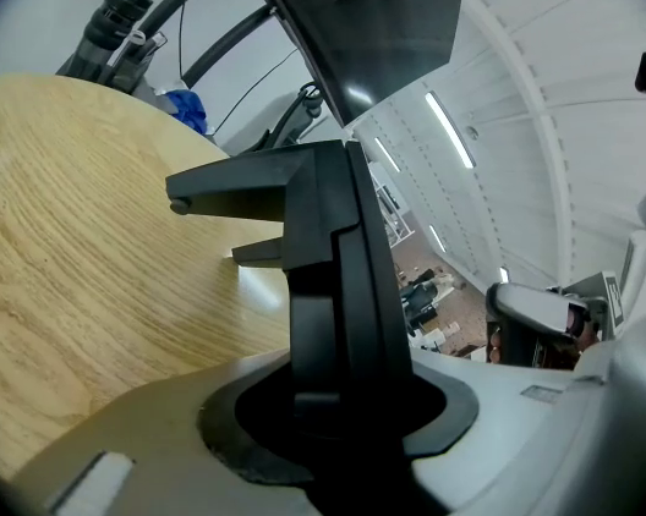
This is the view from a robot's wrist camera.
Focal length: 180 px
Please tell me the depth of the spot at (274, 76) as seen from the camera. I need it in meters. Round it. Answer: 1.0
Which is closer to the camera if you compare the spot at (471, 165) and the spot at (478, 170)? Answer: spot at (471, 165)
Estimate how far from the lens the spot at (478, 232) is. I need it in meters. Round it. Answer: 3.1
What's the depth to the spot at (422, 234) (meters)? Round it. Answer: 4.6
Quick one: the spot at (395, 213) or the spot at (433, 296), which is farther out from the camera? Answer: spot at (395, 213)
